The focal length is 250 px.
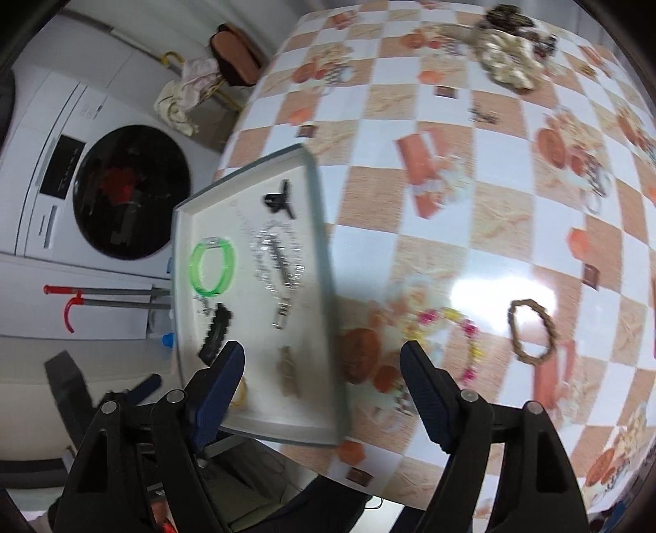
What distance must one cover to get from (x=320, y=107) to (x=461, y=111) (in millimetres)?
173

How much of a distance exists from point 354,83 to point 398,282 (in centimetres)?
26.1

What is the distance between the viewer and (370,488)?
7.57 inches

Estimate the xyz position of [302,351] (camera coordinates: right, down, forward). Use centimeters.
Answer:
(-1.8, 7.0, 23.9)

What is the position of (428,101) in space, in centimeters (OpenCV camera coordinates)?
(12.0, -19.9, 21.1)

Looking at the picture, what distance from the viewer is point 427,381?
81 millimetres

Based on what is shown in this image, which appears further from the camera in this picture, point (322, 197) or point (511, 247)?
point (322, 197)

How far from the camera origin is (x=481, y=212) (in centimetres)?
18.5

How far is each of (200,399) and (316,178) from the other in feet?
0.751

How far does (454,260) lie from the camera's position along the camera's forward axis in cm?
19.3

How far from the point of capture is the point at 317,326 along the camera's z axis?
0.235m

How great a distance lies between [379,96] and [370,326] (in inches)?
10.34

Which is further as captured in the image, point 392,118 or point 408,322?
point 392,118

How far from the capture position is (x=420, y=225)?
209 millimetres

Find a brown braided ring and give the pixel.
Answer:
[531, 336]

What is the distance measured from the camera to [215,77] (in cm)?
57.7

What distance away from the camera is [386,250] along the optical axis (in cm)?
22.0

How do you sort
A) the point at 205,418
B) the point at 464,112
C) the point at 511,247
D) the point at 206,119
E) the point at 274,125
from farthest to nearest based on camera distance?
the point at 206,119 → the point at 274,125 → the point at 464,112 → the point at 511,247 → the point at 205,418

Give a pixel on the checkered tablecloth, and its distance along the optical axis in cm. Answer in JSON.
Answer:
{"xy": [472, 213], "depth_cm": 18.9}
